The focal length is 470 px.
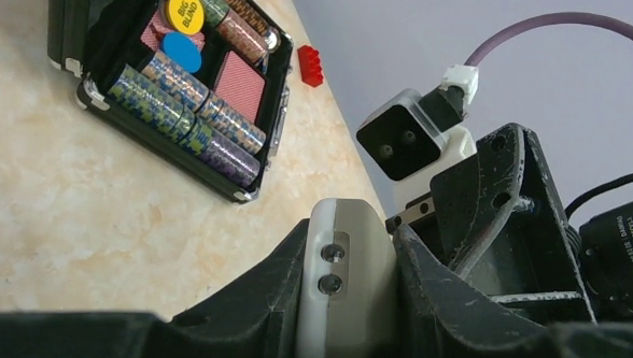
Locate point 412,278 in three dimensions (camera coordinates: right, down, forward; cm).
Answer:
(2.0, 2.1, 9.6)

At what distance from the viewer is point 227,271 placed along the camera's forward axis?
515 millimetres

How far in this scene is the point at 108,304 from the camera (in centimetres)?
40.9

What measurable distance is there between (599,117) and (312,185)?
0.438m

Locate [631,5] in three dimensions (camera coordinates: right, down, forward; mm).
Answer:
(438, -241, 606)

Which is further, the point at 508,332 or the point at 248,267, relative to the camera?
the point at 248,267

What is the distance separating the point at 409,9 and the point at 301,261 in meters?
0.760

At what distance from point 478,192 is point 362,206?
4.17 inches

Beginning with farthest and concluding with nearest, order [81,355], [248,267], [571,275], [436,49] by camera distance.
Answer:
[436,49]
[248,267]
[571,275]
[81,355]

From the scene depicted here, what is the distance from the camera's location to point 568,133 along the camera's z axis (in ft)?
2.247

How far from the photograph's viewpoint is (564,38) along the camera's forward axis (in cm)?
66.0

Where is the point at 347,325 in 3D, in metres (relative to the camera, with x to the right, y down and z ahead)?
(0.006, 0.029, 0.091)

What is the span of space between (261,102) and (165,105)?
17.4 cm

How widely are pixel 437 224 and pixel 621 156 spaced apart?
0.583m

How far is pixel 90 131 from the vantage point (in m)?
0.452

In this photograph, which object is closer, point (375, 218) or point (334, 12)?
point (375, 218)

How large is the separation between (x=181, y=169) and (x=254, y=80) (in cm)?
18.0

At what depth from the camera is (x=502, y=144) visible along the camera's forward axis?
7.83 inches

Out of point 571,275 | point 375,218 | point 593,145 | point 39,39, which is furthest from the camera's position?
point 593,145

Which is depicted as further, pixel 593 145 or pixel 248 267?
pixel 593 145

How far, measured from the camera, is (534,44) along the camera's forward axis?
2.251 feet

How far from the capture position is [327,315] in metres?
0.093

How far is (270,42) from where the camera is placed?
26.52 inches
